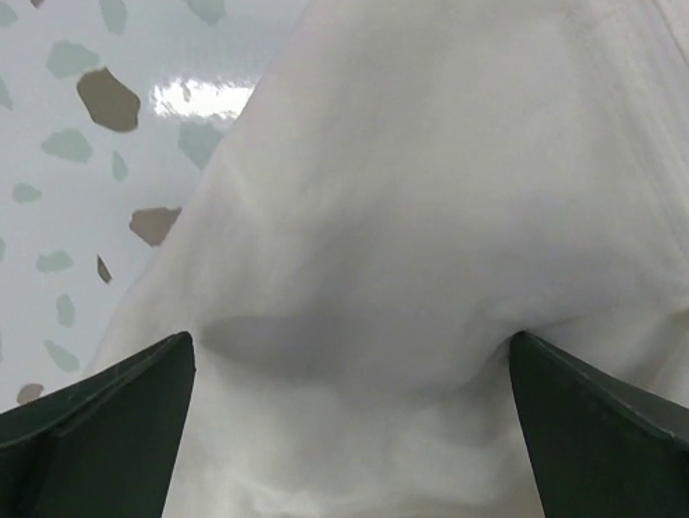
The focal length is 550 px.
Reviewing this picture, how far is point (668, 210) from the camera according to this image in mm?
129

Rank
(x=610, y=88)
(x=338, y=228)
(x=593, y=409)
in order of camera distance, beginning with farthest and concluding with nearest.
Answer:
(x=338, y=228) → (x=610, y=88) → (x=593, y=409)

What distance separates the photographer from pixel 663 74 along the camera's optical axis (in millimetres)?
126

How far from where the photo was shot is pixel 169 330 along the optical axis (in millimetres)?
171

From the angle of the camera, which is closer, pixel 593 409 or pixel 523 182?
pixel 593 409

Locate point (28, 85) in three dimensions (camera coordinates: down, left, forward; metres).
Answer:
(-0.052, 0.094, 0.166)

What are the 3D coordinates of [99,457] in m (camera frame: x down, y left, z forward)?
(0.034, 0.042, 0.094)

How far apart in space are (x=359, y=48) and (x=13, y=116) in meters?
0.11

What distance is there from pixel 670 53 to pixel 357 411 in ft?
0.40

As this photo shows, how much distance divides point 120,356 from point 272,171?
0.08 meters

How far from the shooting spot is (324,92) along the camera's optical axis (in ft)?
0.48

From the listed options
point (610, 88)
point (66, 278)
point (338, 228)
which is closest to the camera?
point (610, 88)

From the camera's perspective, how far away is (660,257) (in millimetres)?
132

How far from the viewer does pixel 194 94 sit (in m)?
0.15

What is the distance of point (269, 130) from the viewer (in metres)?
0.15

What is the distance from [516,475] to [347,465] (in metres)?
0.05

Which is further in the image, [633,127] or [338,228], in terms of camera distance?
[338,228]

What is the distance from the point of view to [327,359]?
16.1 cm

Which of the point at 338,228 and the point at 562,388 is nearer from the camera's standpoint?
the point at 562,388

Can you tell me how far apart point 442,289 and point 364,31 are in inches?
2.71

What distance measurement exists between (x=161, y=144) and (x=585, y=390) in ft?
0.42

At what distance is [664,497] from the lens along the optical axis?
0.239 feet

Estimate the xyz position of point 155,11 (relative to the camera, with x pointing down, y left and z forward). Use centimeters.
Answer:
(-6.7, 5.1, 15.1)
